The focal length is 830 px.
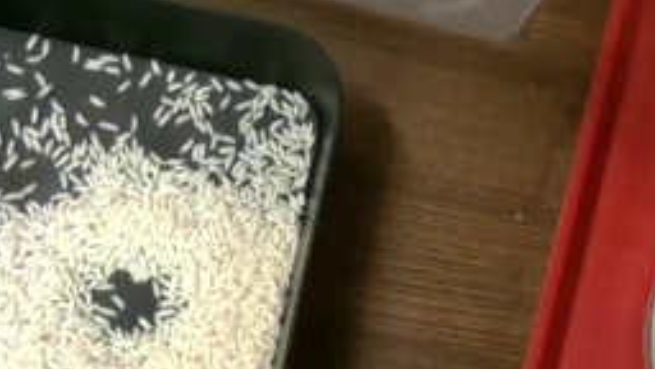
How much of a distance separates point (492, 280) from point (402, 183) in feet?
0.160

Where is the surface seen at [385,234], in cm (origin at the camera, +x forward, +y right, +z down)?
(30.6, 2.2, 1.8)

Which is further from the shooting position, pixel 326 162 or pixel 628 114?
pixel 628 114

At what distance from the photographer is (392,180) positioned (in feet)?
1.015

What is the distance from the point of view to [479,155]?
0.309m

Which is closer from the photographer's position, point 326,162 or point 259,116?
point 326,162

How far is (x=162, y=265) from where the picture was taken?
30.4 centimetres

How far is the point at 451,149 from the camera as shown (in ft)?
1.017

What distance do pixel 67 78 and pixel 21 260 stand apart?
0.211ft

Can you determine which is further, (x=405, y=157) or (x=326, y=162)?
(x=405, y=157)

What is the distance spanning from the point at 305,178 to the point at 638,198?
124 mm

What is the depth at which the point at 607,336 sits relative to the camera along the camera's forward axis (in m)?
0.292

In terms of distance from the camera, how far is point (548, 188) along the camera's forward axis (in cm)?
30.6

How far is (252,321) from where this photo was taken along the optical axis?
29.8 centimetres

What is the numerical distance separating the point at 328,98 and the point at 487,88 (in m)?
0.064

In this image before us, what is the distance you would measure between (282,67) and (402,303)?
0.305ft

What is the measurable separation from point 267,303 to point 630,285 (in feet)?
0.433

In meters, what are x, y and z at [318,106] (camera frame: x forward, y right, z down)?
(0.307, -0.002, -0.028)

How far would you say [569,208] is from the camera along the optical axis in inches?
11.29

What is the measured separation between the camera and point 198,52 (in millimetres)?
305

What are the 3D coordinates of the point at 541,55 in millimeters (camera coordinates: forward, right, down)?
(314, 82, -50)
